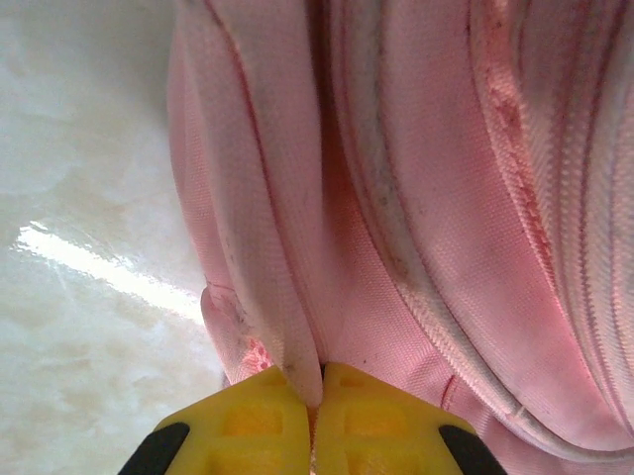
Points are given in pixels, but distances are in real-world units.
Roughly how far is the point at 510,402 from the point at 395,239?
7.0 cm

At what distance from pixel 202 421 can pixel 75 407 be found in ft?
0.418

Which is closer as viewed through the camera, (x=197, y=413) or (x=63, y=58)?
(x=197, y=413)

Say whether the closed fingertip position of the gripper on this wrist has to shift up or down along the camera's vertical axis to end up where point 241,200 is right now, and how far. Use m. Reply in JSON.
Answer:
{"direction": "up", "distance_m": 0.042}

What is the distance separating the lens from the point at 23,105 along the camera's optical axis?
4.35 inches

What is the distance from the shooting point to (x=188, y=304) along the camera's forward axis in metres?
0.155

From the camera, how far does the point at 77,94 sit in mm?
114

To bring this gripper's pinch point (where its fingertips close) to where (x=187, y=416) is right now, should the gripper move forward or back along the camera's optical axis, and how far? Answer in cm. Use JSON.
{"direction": "back", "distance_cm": 2.7}

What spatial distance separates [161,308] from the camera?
0.152m

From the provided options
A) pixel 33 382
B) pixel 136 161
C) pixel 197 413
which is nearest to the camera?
pixel 197 413

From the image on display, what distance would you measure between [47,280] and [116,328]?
3.0 cm

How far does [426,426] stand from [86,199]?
0.120 metres

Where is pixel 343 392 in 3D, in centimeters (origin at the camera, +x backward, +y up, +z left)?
(-7.5, -2.9, -0.6)

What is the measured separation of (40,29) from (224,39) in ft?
0.238

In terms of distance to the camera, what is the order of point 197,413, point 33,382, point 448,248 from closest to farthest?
point 197,413 < point 448,248 < point 33,382

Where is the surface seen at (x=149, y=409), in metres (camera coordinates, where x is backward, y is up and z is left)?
(-0.171, -0.075, 0.071)

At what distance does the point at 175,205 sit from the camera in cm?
13.7

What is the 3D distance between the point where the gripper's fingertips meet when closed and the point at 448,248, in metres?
0.047

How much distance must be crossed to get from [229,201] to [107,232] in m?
0.080

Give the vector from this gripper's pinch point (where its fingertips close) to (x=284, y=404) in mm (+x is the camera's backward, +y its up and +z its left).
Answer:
(22, 4, 6)

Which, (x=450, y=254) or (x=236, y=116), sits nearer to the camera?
(x=236, y=116)

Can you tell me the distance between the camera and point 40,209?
0.404 ft

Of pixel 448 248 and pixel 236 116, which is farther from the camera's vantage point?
pixel 448 248

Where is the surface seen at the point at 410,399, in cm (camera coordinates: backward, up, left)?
(-7.3, -3.0, -1.9)

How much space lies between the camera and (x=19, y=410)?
15.0 centimetres

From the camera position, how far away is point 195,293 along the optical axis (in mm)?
155

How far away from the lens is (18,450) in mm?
158
